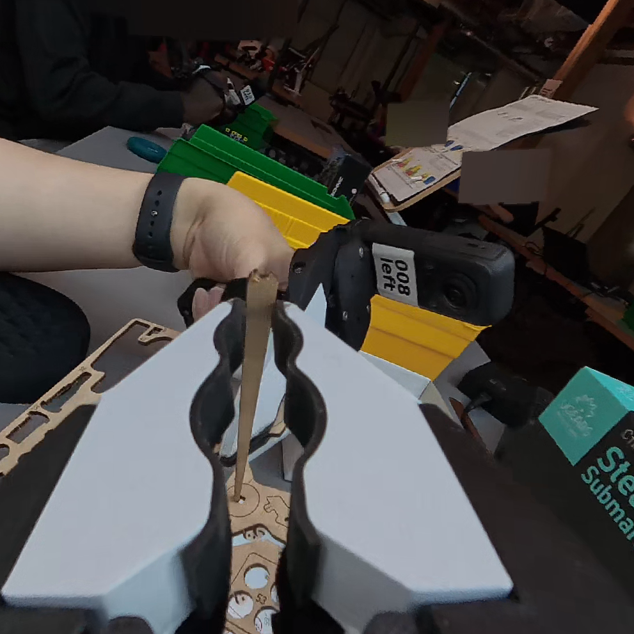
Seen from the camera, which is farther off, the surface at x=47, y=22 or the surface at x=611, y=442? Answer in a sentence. In this photo, of the surface at x=47, y=22 and the surface at x=611, y=442, the more distant one is the surface at x=47, y=22.
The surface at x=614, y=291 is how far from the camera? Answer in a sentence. In this image, the depth of the surface at x=614, y=291 is roughly 2.577 meters.
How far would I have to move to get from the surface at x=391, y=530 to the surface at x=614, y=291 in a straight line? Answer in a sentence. The Euclidean distance from the surface at x=391, y=530 to the surface at x=614, y=291 measures 2.852 meters.
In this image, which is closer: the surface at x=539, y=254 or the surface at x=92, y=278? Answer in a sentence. When the surface at x=539, y=254 and the surface at x=92, y=278 are compared by distance to the camera, the closer is the surface at x=92, y=278.
